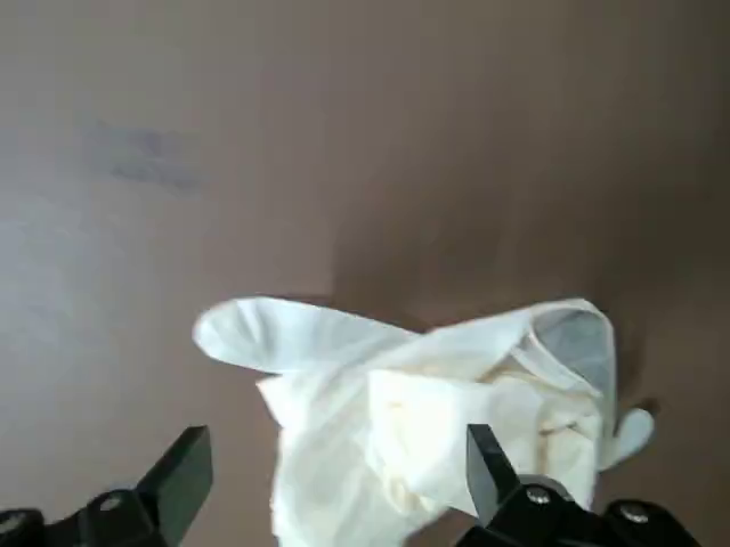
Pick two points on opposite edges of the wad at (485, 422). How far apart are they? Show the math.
True size ~ 16.6 cm
Edges: (277, 422), (654, 422)
Size in the image = 654 - 277 = 377 px
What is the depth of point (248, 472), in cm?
20.2
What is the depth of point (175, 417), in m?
0.191
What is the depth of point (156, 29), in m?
0.143
